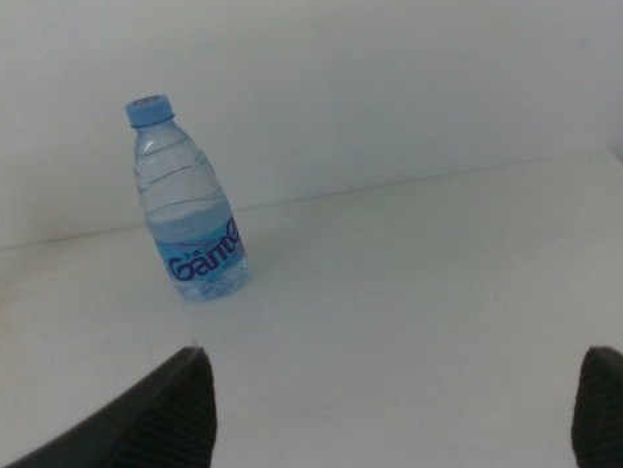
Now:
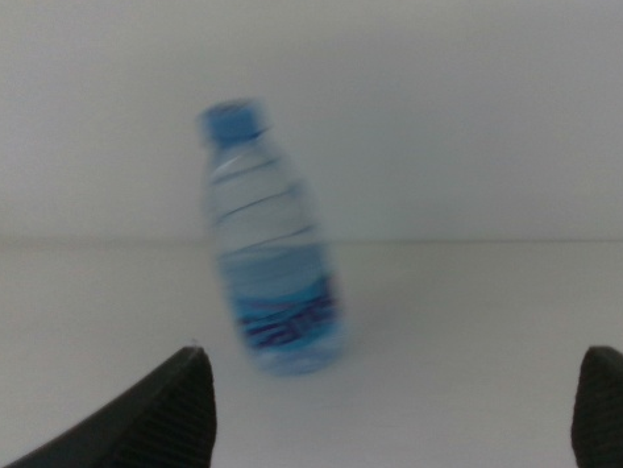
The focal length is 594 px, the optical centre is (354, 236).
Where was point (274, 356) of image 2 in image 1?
[195, 285]
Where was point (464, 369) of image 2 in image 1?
[335, 276]
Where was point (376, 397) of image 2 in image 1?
[275, 302]
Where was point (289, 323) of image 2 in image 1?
[205, 258]
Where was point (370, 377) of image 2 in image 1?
[270, 292]
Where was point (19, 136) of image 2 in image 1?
out of view
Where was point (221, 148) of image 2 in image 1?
[140, 134]
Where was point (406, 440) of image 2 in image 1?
[298, 321]
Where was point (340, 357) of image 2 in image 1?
[246, 284]
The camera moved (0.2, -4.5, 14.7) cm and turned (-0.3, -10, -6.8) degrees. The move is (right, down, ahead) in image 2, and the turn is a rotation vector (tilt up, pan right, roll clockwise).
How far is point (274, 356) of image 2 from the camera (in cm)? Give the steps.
Same point in image 1: (195, 285)
Lens distortion: small
Without the rotation = (195, 285) rotated by (0.3, 10, 6.8) degrees = (298, 268)
Shift in y = 268 − 356 = -88 px
Pixels from centre = 268 − 236 = 32 px
Depth = (focal length × move down − pixels from centre × move ahead) ÷ shift = (594 × (-4.5) − 32 × 14.7) ÷ (-88) = (-2673 − 470.4) ÷ (-88) = -3143.4 ÷ (-88) = 35.7 cm
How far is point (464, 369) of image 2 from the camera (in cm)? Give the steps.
Same point in image 1: (335, 276)
Lens distortion: small
Without the rotation = (335, 276) rotated by (0.3, 10, 6.8) degrees = (435, 277)
Shift in y = 277 − 369 = -92 px
Pixels from centre = 277 − 236 = 41 px
Depth = (focal length × move down − pixels from centre × move ahead) ÷ shift = (594 × (-4.5) − 41 × 14.7) ÷ (-92) = (-2673 − 602.7) ÷ (-92) = -3275.7 ÷ (-92) = 35.6 cm
